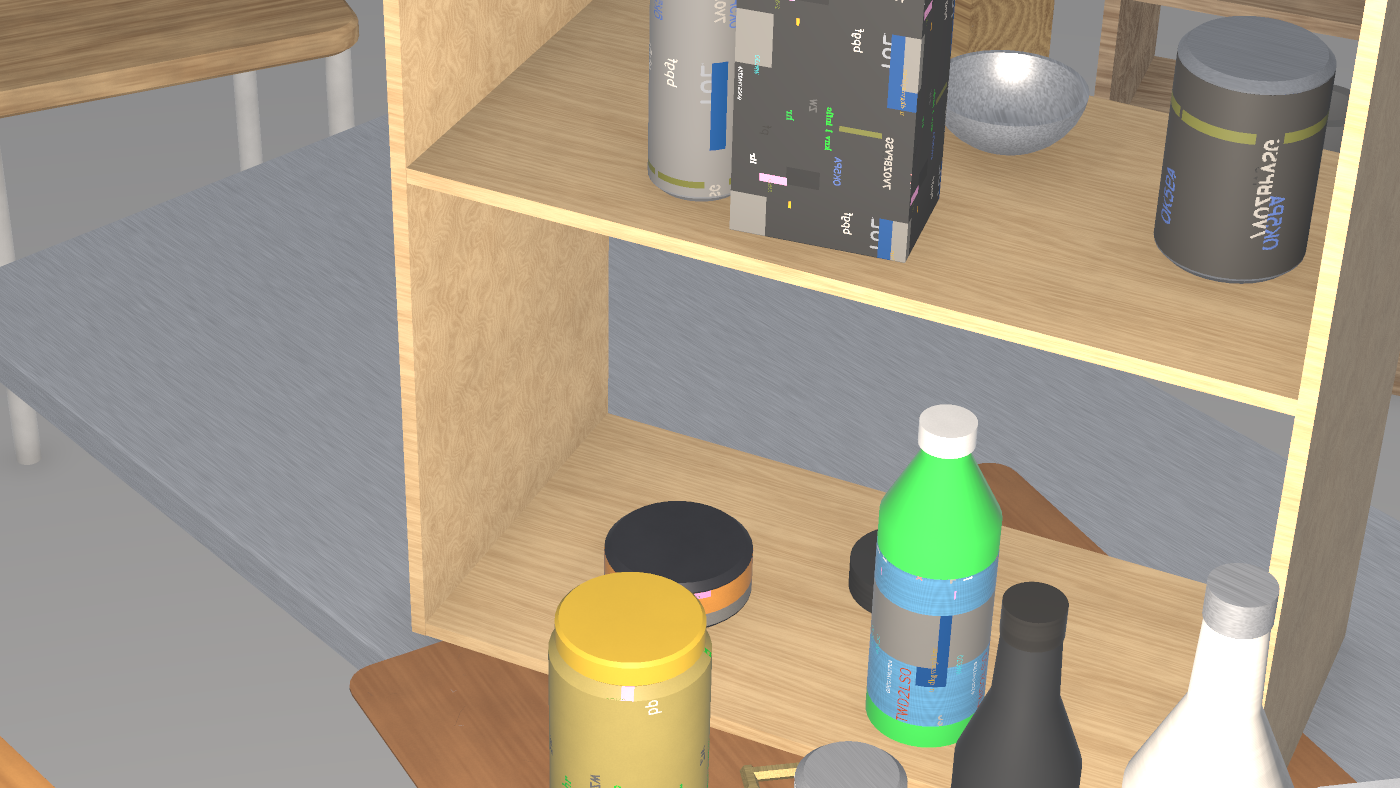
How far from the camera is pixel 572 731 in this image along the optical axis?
1421 millimetres

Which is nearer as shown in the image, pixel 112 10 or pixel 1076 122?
pixel 1076 122

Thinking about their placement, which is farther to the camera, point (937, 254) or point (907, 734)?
point (907, 734)

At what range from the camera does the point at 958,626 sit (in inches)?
58.95

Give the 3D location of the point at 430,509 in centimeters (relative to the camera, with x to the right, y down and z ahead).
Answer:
(-14.9, 6.4, 158.7)

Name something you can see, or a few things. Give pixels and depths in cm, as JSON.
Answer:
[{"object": "can", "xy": [686, 552], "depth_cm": 162.2}]

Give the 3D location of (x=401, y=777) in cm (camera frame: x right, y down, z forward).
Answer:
(-28.6, 36.8, 274.5)

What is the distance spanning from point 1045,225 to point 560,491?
424mm

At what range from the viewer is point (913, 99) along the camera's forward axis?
4.384 ft

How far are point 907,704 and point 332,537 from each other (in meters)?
0.380

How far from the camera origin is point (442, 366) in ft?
5.097

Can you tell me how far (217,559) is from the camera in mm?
3018

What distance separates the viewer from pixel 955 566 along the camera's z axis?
1473 mm

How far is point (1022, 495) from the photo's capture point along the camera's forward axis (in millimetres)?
1748

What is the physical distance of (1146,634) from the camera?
5.335ft

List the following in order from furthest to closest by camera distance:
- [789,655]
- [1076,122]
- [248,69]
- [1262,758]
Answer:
1. [248,69]
2. [789,655]
3. [1076,122]
4. [1262,758]

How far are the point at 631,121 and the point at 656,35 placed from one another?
11.4 cm

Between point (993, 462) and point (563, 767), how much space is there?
0.445m
